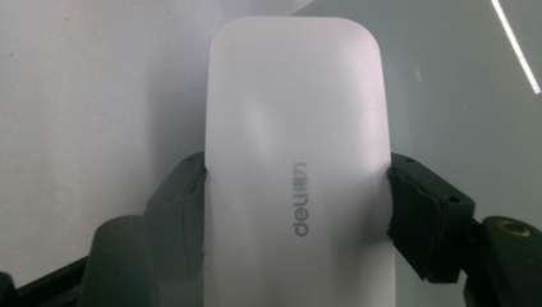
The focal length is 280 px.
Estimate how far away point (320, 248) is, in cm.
7.3
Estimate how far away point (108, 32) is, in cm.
13.0
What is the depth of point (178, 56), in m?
0.145
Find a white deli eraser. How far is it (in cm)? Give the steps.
Position in the image: (299, 247)
Edge pixels: (206, 161), (389, 161)
Size in the image = 389 - 206 = 183 px
Actual size: about 5.2 cm
Distance from the camera = focal length * actual size / size in the image = 280 * 5.2 / 183 = 8.0 cm
